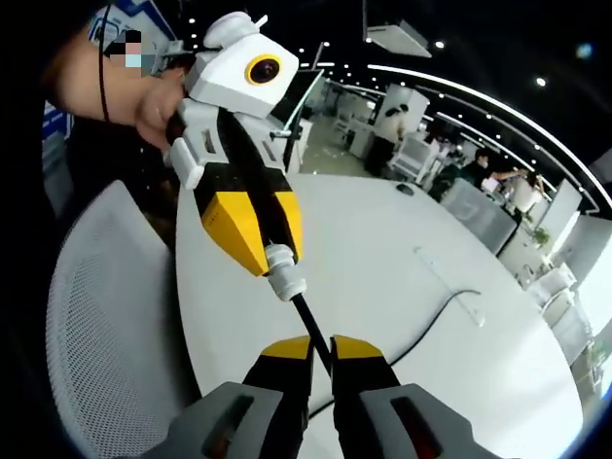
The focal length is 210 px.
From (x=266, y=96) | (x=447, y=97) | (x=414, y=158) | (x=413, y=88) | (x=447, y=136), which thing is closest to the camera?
(x=266, y=96)

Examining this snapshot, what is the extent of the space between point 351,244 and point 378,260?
0.07 meters

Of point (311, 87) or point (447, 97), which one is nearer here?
point (311, 87)

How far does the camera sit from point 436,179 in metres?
2.16

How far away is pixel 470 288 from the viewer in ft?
1.51

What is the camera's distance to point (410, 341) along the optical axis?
298mm

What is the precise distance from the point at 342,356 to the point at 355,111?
5.74 meters

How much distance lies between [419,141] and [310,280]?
2597mm

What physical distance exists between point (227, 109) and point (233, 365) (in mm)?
286

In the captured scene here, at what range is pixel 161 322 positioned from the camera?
23.1 centimetres

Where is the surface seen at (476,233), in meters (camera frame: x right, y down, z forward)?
(0.900, 0.014, 0.819)

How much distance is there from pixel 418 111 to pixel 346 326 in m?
5.95

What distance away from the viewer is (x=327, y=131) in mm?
4526

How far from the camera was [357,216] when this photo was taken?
1.979 ft

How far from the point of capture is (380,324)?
0.32 m

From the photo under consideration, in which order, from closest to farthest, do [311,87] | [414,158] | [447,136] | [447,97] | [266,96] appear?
1. [266,96]
2. [311,87]
3. [414,158]
4. [447,136]
5. [447,97]

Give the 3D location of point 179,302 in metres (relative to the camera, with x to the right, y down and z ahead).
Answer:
(-0.199, 0.112, 0.263)

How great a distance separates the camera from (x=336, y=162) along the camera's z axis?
3.43m

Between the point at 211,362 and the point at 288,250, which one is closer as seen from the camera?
the point at 288,250

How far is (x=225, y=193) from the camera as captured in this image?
0.333ft

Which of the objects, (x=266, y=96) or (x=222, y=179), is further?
(x=266, y=96)

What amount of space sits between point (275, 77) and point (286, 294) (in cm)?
15.4

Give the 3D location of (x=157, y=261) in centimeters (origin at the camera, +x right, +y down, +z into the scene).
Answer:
(-27.4, 5.5, 30.3)
